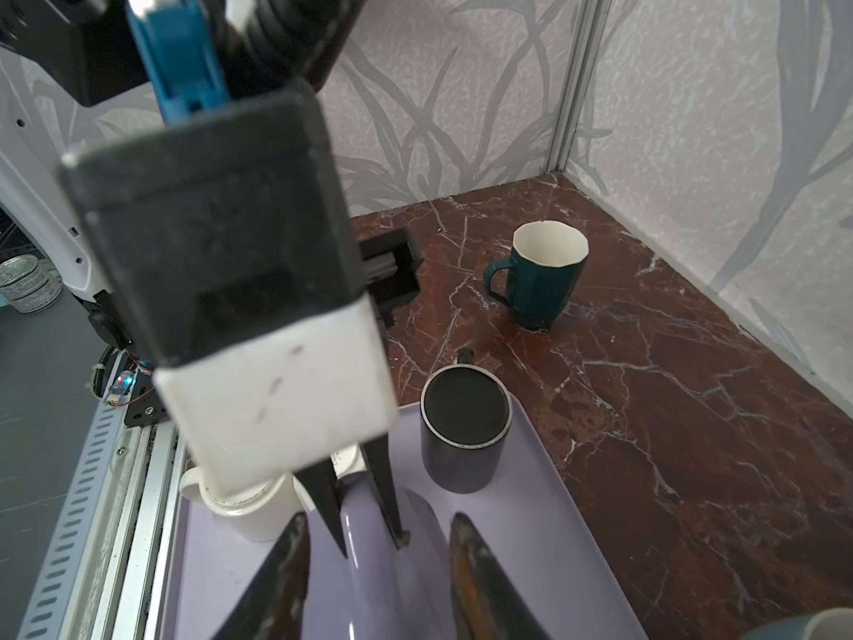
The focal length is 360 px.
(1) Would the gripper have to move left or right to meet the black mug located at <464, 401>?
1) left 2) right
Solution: 2
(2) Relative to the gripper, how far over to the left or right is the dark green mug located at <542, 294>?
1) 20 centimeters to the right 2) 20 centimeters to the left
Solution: 1
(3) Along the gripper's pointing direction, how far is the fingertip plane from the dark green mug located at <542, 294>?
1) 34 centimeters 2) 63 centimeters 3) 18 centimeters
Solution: 1
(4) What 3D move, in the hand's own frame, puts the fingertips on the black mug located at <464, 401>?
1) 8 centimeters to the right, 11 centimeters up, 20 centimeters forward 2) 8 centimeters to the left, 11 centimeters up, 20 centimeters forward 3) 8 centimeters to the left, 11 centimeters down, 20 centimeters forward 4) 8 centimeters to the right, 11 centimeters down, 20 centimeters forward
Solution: 4
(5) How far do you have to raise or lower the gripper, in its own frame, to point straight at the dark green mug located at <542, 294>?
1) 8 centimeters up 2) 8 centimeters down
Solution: 2
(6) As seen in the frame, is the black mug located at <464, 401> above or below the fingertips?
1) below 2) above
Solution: 2
